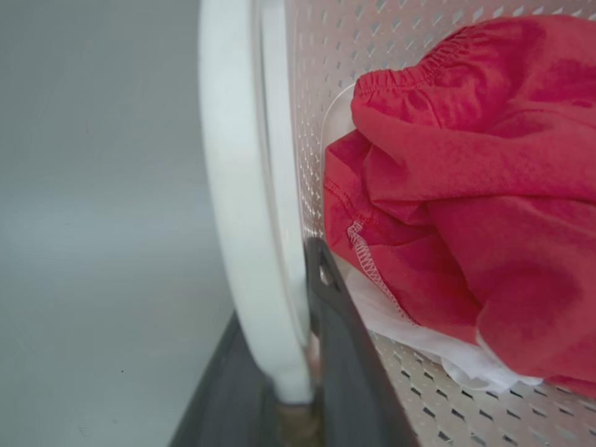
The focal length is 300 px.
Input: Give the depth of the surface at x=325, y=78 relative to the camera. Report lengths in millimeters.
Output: 174 mm
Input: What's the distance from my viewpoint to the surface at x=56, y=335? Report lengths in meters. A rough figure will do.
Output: 0.25 m
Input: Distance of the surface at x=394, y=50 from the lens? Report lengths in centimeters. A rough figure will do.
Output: 18 cm
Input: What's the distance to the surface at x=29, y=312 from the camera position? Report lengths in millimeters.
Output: 261 mm
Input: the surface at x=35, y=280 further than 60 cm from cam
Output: no
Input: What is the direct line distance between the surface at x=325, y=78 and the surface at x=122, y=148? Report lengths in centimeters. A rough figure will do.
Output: 21 cm
